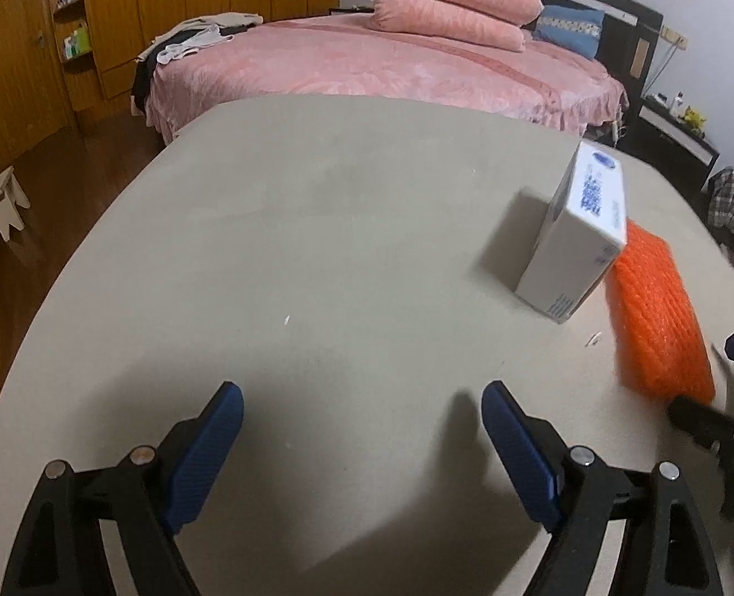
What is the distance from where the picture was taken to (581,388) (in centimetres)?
12.7

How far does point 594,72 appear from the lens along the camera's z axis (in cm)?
111.2

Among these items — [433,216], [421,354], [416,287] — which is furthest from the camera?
[433,216]

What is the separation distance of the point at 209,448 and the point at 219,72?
2.704ft

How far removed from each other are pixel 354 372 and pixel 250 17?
189.4cm

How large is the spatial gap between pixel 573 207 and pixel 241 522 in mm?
168

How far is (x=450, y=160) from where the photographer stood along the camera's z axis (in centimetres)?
24.1

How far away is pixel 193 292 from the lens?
0.15 meters

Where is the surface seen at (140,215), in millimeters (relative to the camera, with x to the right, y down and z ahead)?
(-150, -55, 187)

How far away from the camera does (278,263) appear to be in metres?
0.17

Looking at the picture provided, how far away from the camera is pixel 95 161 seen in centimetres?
138.7

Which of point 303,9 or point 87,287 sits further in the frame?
point 303,9

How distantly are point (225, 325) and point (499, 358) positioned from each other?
0.12 m

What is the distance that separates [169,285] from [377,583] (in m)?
0.16

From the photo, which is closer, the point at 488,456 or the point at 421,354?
the point at 488,456

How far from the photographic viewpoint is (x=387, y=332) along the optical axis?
14.2 centimetres

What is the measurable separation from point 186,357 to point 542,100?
2.957 feet

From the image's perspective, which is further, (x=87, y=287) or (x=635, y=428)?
(x=87, y=287)

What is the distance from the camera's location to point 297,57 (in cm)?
62.5

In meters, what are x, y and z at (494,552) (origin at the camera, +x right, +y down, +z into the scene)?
(0.043, 0.086, 0.086)

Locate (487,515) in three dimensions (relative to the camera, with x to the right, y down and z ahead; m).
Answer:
(0.042, 0.075, 0.095)

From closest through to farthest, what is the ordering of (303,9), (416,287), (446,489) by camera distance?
(446,489), (416,287), (303,9)

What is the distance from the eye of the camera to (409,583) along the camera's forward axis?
0.08 m
